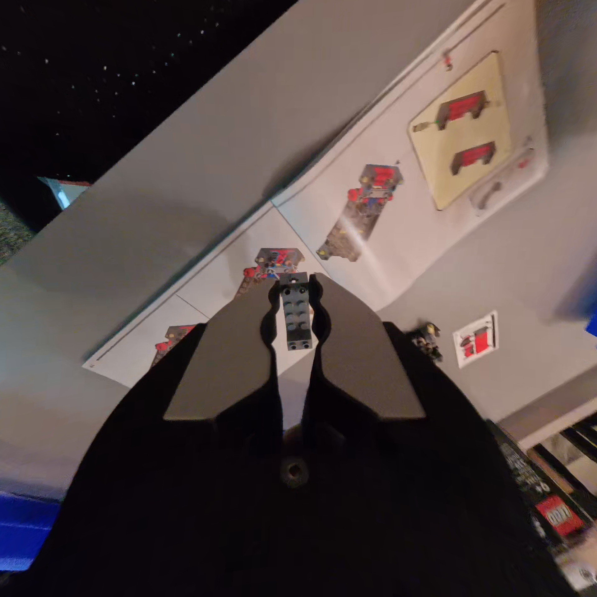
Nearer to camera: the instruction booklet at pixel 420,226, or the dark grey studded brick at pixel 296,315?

The dark grey studded brick.

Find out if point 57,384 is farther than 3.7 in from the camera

Yep.

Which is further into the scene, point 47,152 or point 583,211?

Point 583,211.

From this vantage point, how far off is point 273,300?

4.4 in.

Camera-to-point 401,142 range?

6.5 in.

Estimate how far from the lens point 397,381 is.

2.8 in.

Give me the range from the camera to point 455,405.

2.6 in.

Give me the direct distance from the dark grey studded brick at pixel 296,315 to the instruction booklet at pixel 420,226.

5.1 in.

